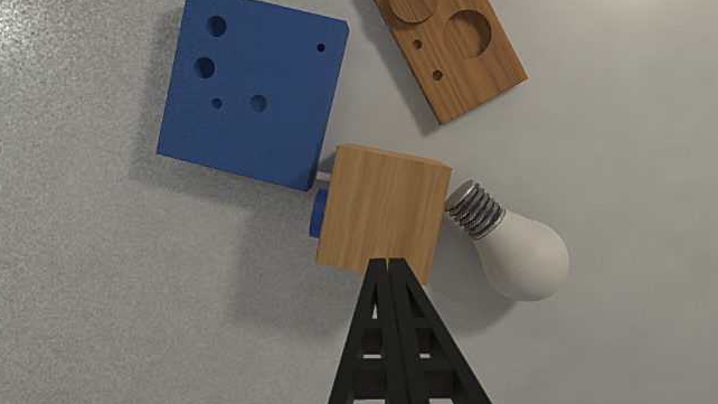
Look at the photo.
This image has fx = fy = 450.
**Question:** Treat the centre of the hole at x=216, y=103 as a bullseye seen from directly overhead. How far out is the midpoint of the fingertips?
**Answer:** 11 cm

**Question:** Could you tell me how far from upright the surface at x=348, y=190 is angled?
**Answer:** 90 degrees

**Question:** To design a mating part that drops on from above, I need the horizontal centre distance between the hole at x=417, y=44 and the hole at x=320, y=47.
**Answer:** 6 cm

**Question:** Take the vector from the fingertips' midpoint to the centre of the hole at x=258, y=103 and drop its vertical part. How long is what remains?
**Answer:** 9 cm

